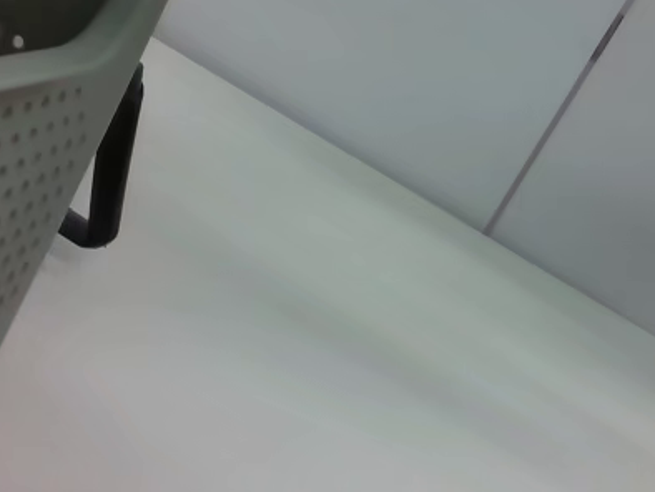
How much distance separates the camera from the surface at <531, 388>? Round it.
I'd estimate 65 centimeters.
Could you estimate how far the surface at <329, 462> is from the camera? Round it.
Estimated at 46 centimeters.
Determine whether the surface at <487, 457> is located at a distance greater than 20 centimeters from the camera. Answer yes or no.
Yes.
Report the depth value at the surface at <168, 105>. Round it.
Close to 78 centimeters.
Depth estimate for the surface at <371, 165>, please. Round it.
The camera is 93 centimeters from the surface at <371, 165>.
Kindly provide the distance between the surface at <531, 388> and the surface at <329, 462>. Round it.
Just about 23 centimeters.
